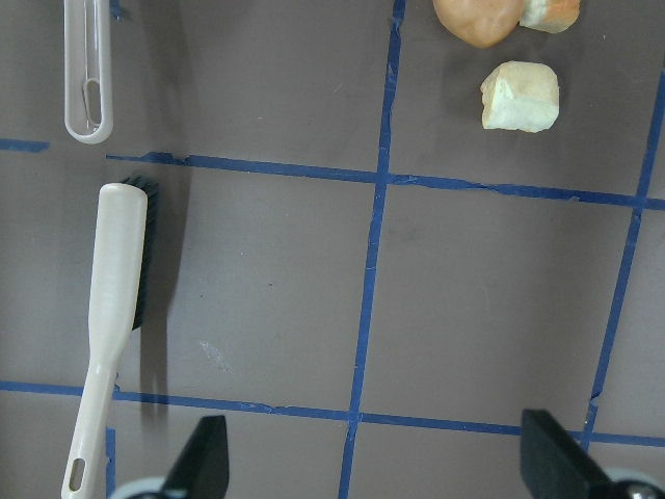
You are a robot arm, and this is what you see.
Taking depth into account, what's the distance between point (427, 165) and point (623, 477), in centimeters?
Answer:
38.6
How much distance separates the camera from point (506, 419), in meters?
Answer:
0.485
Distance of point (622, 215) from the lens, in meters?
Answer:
0.442
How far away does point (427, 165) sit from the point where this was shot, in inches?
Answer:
17.1
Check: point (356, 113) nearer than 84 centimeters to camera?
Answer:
yes
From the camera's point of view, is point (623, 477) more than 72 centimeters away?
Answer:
no
